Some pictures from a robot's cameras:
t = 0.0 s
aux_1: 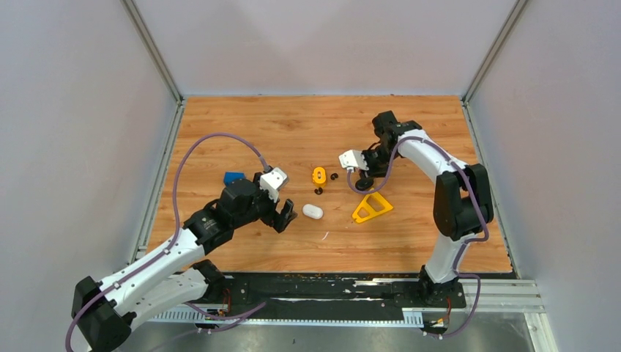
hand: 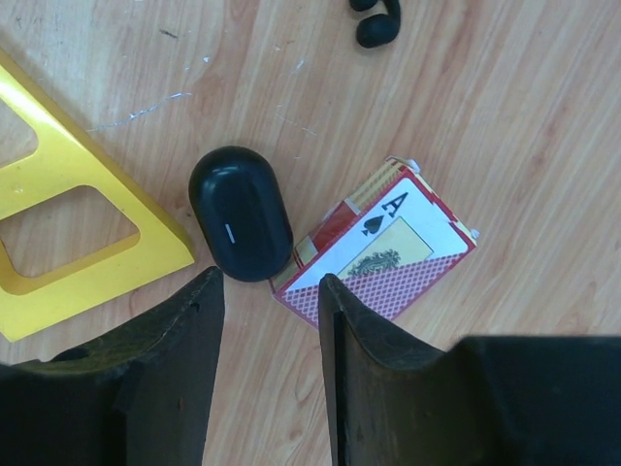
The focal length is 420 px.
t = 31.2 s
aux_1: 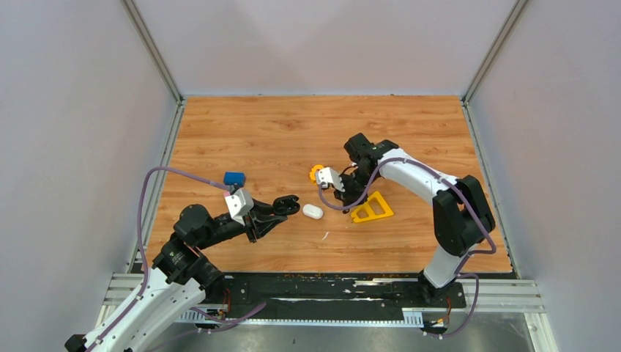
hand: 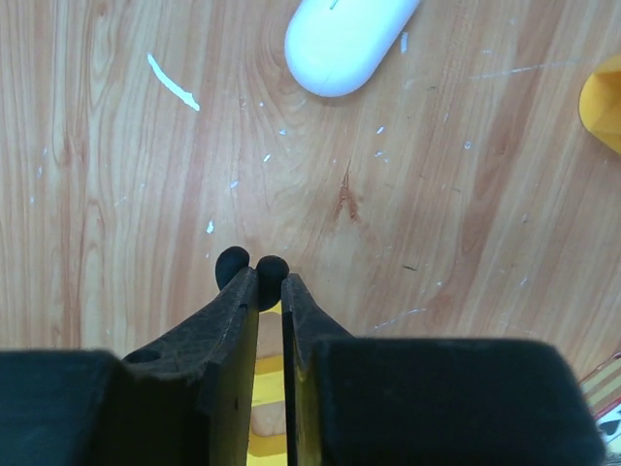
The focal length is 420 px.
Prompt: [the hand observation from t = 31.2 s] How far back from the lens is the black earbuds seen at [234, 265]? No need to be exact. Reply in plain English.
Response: Approximately 16 cm.

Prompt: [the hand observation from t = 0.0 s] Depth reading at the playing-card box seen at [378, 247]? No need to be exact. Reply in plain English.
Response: Roughly 21 cm from the viewpoint.

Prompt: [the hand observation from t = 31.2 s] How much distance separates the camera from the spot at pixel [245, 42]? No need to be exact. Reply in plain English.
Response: Close to 19 cm.

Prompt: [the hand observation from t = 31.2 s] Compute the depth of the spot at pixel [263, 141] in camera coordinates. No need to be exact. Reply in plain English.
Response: About 20 cm.

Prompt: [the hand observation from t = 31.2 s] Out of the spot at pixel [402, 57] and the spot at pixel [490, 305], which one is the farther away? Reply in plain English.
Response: I'd go with the spot at pixel [490, 305].

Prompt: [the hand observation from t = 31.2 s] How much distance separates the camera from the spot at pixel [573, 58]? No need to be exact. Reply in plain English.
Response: Somewhere near 18 cm.

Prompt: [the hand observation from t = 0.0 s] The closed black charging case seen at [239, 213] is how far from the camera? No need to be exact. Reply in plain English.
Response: 18 cm or so.

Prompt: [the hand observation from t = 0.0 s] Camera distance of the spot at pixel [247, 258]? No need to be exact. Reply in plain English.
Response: Looks like 19 cm.

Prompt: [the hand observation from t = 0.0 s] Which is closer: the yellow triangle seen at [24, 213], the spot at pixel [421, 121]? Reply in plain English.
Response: The yellow triangle seen at [24, 213] is nearer the lens.

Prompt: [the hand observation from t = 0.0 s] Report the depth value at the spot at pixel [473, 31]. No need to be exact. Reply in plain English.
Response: The camera is 20 cm from the spot at pixel [473, 31].

